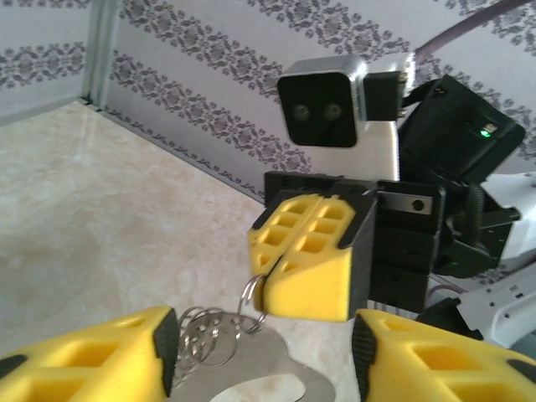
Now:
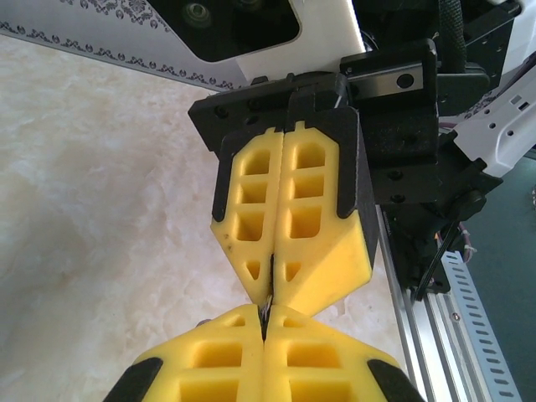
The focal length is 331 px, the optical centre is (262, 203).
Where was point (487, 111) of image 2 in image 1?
[488, 290]
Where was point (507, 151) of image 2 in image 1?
[503, 331]
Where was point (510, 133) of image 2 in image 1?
[506, 316]
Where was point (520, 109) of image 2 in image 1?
[516, 297]
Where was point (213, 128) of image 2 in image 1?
moved
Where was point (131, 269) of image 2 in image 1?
hidden
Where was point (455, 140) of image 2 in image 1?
[457, 306]
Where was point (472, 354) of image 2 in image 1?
out of view
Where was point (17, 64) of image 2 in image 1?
[118, 147]
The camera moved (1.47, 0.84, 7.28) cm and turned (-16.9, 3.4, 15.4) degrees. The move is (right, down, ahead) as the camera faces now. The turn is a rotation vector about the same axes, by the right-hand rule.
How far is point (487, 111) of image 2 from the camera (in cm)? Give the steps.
Same point in image 1: (488, 290)
Lens distortion: small
With the camera's turn undone = (488, 290) rotated by (16.9, -3.4, -15.4) degrees = (460, 133)
Disparity in x = 460 - 487 = -27 px
Pixels from centre = 460 - 262 = 198 px
Depth = (focal length × move right - pixels from centre × move ahead) / disparity = (331 × 1.47 - 198 × 7.28) / (-27) = (486.57 - 1441.44) / (-27) = -954.87 / (-27) = 35.4 cm
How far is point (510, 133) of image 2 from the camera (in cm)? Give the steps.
Same point in image 1: (506, 316)
Lens distortion: small
With the camera's turn undone = (506, 316) rotated by (16.9, -3.4, -15.4) degrees = (478, 152)
Disparity in x = 478 - 510 = -32 px
Pixels from centre = 478 - 262 = 216 px
Depth = (focal length × move right - pixels from centre × move ahead) / disparity = (331 × 1.47 - 216 × 7.28) / (-32) = (486.57 - 1572.48) / (-32) = -1085.91 / (-32) = 33.9 cm
